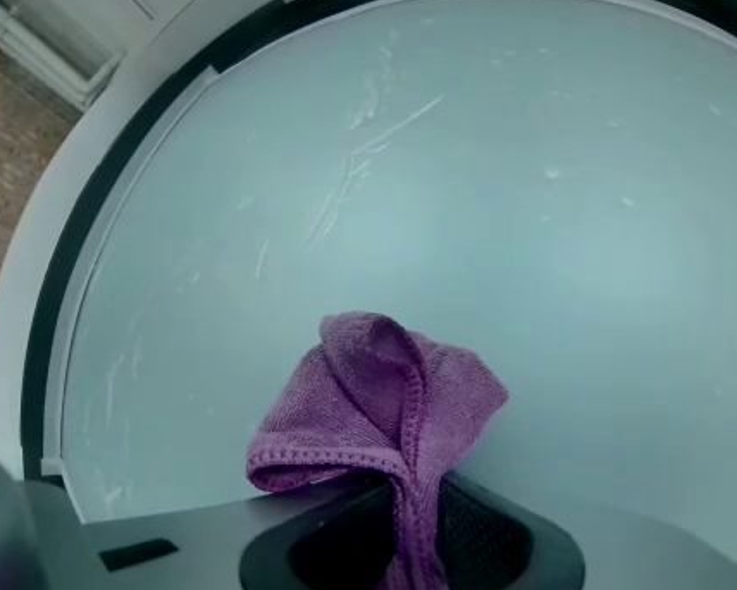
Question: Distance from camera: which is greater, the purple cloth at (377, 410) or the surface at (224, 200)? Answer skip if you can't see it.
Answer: The surface at (224, 200).

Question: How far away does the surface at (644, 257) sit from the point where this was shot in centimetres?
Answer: 8.9 cm.

